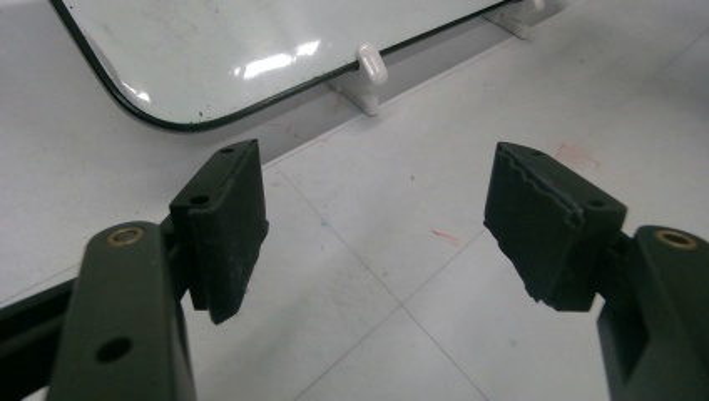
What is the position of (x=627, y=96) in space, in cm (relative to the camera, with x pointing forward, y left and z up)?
(26.7, -20.5, 7.8)

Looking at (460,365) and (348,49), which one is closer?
(460,365)

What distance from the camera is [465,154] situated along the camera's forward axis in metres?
0.205

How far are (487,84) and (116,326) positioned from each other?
10.01 inches

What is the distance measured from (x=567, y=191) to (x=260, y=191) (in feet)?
0.263

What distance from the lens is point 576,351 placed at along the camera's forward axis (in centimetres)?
14.7

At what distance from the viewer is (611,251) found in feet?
0.247

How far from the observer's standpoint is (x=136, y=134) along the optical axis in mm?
183

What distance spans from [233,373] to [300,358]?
2.3 cm

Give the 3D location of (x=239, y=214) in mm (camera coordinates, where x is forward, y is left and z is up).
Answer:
(88, 27, -4)

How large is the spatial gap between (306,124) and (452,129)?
0.086 metres

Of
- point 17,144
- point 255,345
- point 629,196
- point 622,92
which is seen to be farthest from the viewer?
point 622,92

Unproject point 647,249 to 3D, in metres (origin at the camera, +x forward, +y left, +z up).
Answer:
(0.067, -0.055, -0.009)

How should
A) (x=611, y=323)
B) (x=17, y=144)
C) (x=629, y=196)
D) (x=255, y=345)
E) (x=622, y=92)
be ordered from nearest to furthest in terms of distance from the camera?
(x=611, y=323) → (x=255, y=345) → (x=17, y=144) → (x=629, y=196) → (x=622, y=92)

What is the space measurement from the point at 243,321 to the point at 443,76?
0.201m

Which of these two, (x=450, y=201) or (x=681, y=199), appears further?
(x=681, y=199)

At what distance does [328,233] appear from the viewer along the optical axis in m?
0.164

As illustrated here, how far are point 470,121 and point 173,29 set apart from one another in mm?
166

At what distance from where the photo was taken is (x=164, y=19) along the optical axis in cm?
14.3

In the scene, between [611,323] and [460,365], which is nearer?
[611,323]

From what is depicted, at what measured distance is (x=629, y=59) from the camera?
0.300m

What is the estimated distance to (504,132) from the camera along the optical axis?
22.1 cm

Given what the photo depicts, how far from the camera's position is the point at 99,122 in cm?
18.5
